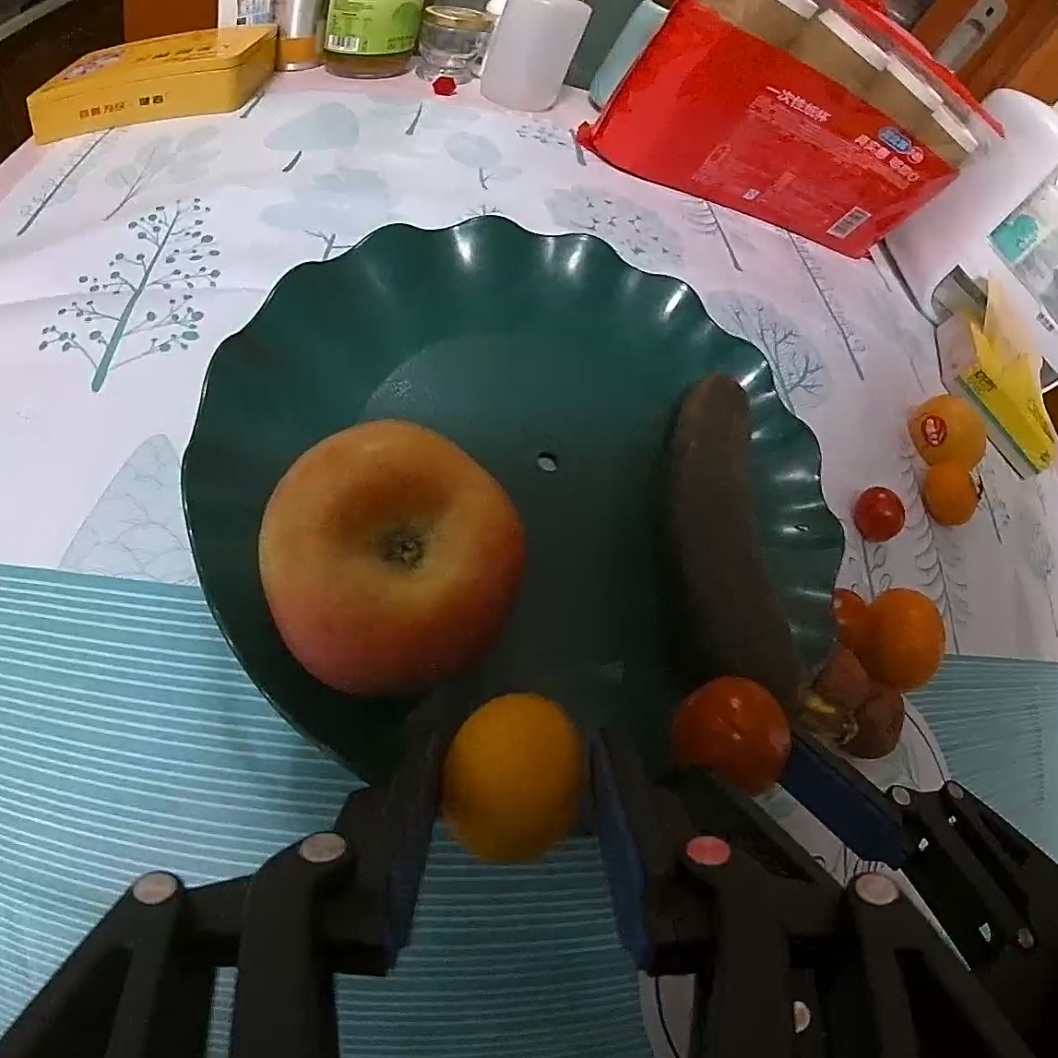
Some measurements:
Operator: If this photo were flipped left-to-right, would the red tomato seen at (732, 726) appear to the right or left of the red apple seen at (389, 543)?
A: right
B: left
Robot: B
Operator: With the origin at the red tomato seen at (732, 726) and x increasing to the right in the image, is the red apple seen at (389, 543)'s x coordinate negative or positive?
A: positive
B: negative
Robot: B
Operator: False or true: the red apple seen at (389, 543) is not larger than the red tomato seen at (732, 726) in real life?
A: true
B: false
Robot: B
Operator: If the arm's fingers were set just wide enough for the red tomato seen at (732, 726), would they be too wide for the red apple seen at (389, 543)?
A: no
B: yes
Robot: A
